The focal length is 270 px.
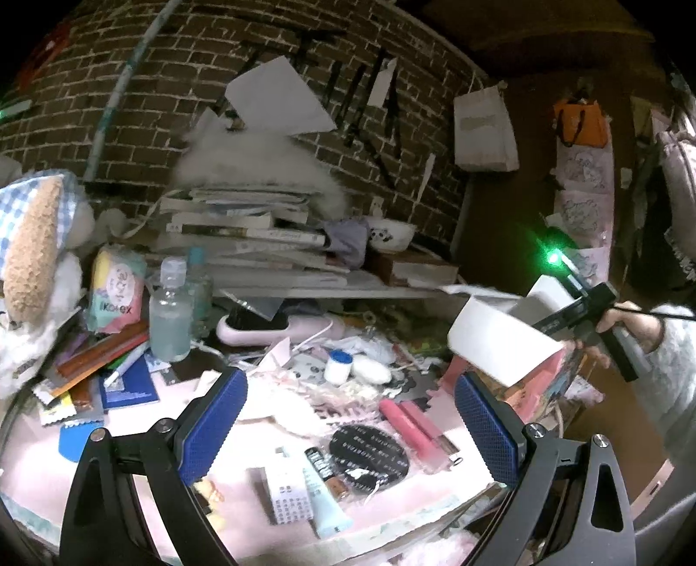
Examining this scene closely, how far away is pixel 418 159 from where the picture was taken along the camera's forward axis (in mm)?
772

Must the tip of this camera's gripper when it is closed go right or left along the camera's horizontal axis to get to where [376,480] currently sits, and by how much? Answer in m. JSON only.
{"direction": "right", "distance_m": 0.021}

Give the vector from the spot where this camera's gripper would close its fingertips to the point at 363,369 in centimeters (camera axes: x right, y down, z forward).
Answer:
(1.8, 4.9, 17.0)

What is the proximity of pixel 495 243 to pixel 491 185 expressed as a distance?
0.212 m

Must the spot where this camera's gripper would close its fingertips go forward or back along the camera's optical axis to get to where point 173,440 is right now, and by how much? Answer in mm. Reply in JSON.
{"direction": "back", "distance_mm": 71}

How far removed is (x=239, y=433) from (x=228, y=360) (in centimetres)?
10.6

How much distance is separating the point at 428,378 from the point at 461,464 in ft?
0.549

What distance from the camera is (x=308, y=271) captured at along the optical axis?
0.395 meters

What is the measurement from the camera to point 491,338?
0.261 meters

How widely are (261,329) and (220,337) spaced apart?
0.052m

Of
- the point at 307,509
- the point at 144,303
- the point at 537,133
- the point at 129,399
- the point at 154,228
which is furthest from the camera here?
the point at 537,133

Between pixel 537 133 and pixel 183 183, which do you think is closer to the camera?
pixel 183 183

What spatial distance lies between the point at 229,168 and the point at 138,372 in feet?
1.166

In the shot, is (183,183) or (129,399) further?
(183,183)

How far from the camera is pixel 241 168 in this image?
1.322 feet

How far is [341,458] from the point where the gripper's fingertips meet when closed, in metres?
0.093

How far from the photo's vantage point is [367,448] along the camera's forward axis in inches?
7.22

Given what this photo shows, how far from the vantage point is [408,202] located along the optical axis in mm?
810

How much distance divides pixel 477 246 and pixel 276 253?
708 millimetres

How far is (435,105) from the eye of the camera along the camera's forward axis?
72.5 centimetres

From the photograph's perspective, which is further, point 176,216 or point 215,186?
point 215,186

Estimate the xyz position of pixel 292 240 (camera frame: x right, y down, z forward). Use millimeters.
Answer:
(-84, -87, 399)

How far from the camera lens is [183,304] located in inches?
9.01

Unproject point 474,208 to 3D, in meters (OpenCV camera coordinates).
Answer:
(0.451, -0.316, 0.843)

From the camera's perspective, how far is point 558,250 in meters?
0.241

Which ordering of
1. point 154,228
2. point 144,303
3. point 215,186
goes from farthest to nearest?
point 215,186 > point 154,228 > point 144,303

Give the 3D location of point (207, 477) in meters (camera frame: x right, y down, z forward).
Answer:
(-0.095, 0.123, 0.133)
